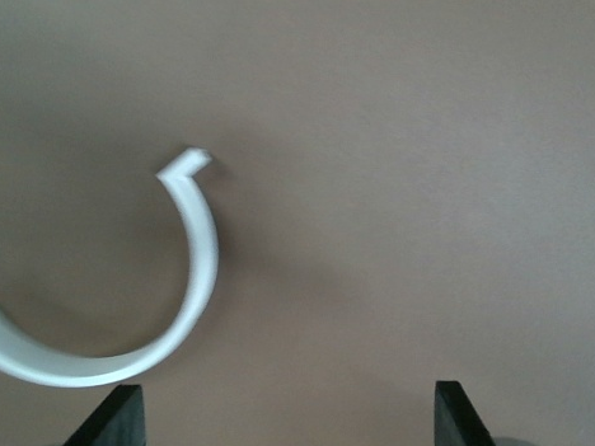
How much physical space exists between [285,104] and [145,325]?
0.165m

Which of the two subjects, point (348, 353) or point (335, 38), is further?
point (348, 353)

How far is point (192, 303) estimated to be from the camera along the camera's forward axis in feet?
0.983

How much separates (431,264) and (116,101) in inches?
8.61

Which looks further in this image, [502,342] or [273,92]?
[502,342]

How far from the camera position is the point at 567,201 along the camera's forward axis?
0.304m

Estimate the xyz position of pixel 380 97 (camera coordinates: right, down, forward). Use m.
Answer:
(0.051, -0.077, 0.295)

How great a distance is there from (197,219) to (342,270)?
0.095 meters

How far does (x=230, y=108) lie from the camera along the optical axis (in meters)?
0.297

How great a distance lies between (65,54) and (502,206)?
28.2cm

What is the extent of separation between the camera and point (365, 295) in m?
0.316

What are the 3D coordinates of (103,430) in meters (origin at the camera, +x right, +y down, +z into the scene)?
(-0.049, 0.052, 0.128)

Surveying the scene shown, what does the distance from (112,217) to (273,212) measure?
99mm

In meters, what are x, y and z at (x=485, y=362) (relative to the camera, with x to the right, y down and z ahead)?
(0.125, 0.093, 0.323)

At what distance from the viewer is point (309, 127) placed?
0.980ft

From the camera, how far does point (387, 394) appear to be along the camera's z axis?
0.328 m

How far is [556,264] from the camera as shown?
0.312 metres

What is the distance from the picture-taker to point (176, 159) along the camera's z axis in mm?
303

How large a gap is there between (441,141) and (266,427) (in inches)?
8.61

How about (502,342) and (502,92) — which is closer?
(502,92)

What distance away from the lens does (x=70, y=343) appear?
0.323 metres
